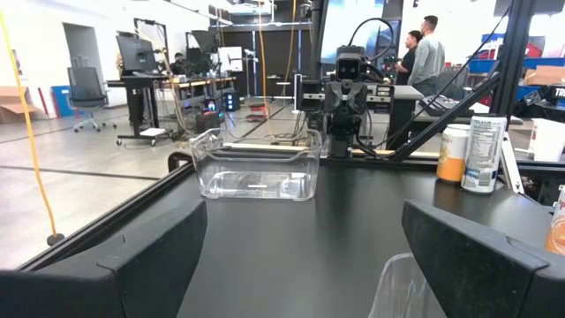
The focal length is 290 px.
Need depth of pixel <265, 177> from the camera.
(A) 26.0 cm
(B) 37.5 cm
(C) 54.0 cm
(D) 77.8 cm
(C)
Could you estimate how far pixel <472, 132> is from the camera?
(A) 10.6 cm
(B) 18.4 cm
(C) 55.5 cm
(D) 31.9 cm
(C)
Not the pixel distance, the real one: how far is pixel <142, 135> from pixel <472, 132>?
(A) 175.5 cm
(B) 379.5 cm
(B)
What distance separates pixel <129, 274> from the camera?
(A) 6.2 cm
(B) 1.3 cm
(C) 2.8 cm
(A)
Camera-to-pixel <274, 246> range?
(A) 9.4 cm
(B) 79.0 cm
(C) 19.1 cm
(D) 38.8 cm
(D)
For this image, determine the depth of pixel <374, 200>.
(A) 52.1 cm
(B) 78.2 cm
(A)
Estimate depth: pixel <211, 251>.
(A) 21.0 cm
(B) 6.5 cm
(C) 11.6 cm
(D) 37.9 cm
(D)
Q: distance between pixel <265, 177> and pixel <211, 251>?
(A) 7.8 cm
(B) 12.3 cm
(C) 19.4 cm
(C)
